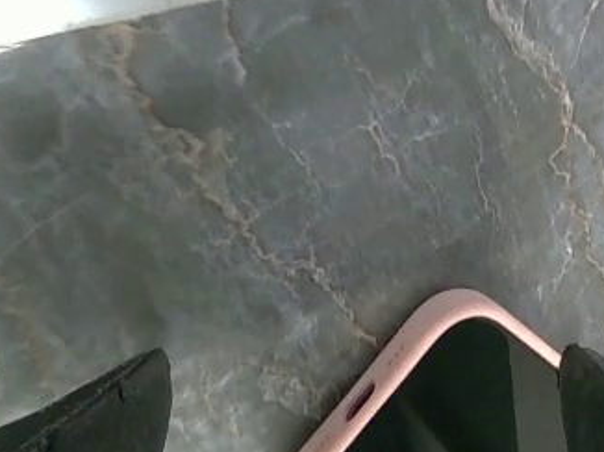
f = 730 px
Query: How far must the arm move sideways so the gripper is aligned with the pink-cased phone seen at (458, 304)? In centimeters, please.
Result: Right: 2.2 cm
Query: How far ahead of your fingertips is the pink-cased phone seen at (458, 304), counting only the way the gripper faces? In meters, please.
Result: 0.021 m
